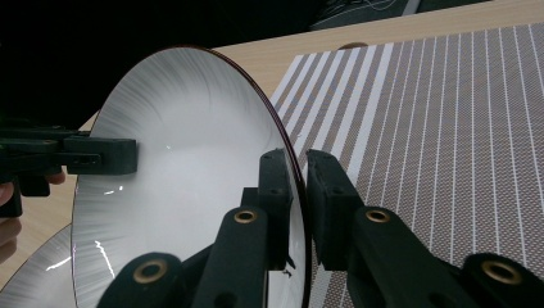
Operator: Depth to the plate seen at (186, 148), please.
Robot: about 178 millimeters
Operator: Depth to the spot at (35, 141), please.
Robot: about 166 millimeters
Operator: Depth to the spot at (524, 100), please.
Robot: about 248 millimeters
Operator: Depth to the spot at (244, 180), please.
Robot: about 144 millimeters
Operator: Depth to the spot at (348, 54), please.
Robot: about 404 millimeters
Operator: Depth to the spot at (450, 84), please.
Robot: about 292 millimeters
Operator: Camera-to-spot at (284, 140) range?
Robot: about 97 millimeters
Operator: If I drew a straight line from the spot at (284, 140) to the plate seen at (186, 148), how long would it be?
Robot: about 100 millimeters
